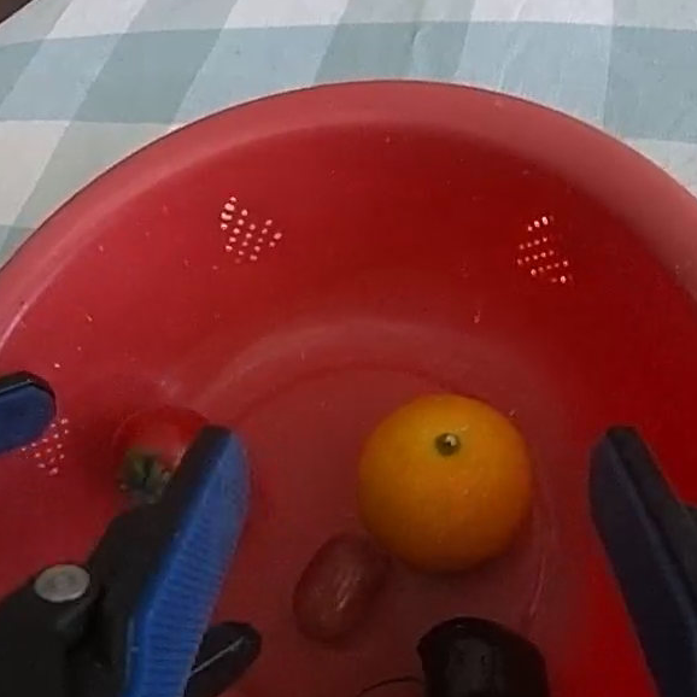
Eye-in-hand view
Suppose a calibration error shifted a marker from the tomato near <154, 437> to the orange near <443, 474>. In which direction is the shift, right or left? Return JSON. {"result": "right"}
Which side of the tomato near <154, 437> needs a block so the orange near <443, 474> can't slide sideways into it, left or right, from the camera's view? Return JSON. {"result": "right"}
